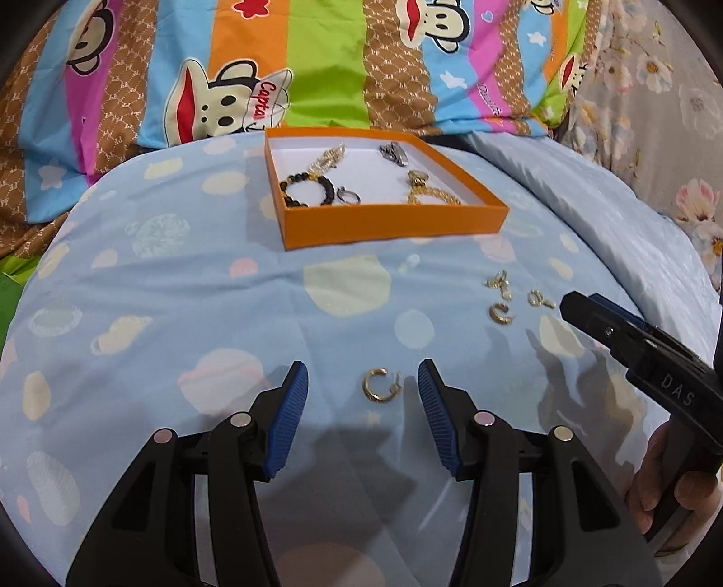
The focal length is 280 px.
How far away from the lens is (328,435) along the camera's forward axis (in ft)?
0.366

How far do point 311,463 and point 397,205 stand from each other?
0.165m

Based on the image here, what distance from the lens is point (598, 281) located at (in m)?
0.240

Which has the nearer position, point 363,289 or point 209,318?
point 209,318

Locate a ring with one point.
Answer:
[349, 195]

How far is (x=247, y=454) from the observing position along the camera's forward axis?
6.4 centimetres

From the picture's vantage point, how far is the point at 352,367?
13.7cm

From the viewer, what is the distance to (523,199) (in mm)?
341

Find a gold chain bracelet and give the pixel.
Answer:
(432, 197)

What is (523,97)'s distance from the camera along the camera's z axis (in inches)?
20.73

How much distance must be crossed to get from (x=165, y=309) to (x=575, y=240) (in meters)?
0.449

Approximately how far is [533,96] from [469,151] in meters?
0.394

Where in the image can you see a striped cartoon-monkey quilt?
[316,63]

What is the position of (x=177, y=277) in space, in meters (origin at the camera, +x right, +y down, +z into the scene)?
(-0.119, -0.010, 0.152)

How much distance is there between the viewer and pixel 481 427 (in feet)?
0.232

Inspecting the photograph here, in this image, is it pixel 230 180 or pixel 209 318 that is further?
pixel 230 180

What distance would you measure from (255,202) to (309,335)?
139 millimetres

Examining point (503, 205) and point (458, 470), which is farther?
point (503, 205)

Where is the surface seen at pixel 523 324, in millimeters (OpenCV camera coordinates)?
(115, 22, 174)

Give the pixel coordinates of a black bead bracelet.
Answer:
[307,190]

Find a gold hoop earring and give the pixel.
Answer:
[377, 385]

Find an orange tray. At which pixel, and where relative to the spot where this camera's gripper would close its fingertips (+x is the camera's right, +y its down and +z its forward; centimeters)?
[393, 224], offset (2.4, -8.5, 6.7)

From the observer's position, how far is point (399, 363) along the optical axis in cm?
14.2
